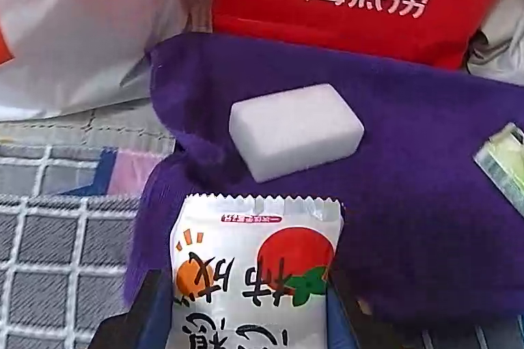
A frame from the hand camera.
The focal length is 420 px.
Q1. If someone said the white sponge is farther from the camera than the white snack packet @ column 249, row 259, would they be wrong or right?
[A] right
[B] wrong
A1. A

Q2. Suppose you list the objects from nearest to farthest relative to the camera. Is the white sponge listed later than the white snack packet @ column 249, row 259?
[A] no
[B] yes
A2. B

